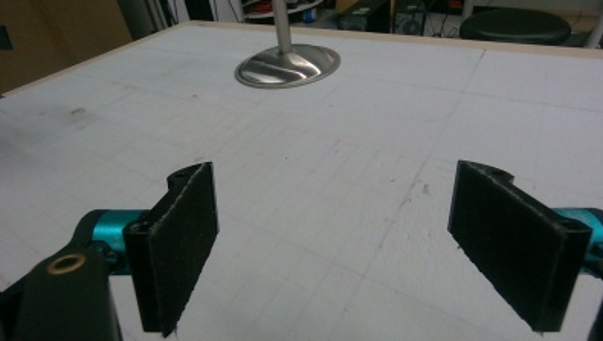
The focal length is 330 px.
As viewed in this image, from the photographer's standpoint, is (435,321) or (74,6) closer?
(435,321)

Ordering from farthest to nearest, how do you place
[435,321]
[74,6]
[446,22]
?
[446,22] > [74,6] > [435,321]

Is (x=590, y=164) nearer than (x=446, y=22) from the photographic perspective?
Yes

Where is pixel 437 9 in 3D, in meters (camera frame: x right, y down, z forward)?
(0.911, -1.076, 2.216)

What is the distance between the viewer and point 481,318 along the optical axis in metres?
0.170

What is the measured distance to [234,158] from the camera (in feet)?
0.999

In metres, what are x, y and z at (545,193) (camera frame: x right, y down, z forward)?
(0.170, 0.016, 0.230)

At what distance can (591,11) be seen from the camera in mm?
1506

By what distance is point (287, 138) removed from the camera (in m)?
0.320

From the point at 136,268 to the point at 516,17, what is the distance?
4.543ft

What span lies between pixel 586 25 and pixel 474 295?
2.108m

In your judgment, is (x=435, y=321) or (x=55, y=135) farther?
(x=55, y=135)

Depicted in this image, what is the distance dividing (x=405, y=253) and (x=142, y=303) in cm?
16.9

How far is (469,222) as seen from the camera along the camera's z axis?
96mm

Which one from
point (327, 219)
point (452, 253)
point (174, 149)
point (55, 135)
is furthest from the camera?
point (55, 135)

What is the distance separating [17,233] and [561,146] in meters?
0.439

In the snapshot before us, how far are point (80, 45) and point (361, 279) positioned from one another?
177.8cm

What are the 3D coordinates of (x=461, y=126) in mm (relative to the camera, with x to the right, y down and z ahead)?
(147, -41, 304)

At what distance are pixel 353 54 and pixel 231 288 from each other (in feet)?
1.242

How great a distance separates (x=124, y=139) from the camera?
1.163 ft

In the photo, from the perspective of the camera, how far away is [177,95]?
429 millimetres

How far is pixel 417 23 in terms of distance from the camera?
169.6 cm

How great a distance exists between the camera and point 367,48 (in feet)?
1.588
